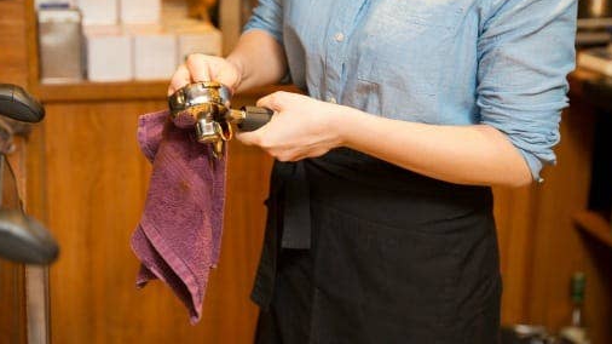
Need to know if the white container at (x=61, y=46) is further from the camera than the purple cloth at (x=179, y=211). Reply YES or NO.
YES

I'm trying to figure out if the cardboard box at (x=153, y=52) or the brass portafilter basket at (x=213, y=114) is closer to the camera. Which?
the brass portafilter basket

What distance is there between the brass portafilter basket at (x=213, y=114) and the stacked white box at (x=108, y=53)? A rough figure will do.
Approximately 0.8 meters.

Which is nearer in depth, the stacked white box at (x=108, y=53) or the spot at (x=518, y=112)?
The spot at (x=518, y=112) sits closer.

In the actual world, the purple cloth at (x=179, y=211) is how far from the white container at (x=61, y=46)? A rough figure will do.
Best guess: 0.8 meters.

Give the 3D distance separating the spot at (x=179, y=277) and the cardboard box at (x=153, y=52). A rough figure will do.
I get 0.8 meters.

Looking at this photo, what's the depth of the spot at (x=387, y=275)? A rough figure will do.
2.1 meters.

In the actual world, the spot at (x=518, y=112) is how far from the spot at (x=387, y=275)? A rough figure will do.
Straight line: 0.3 meters.

